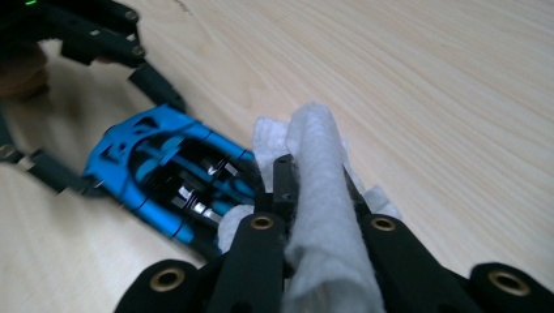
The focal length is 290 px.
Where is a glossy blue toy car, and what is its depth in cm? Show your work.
Position in the image: (171, 168)
Edge pixels: (143, 220), (206, 127)
Size in pixels = sqrt((206 - 143)^2 + (220 - 127)^2) = 112 px
Physical size ≈ 6.3 cm
Depth = focal length * physical size / size in pixels = 290 * 6.3 / 112 = 16.3 cm
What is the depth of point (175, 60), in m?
0.242
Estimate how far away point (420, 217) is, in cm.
16.7
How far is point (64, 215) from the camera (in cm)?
16.5
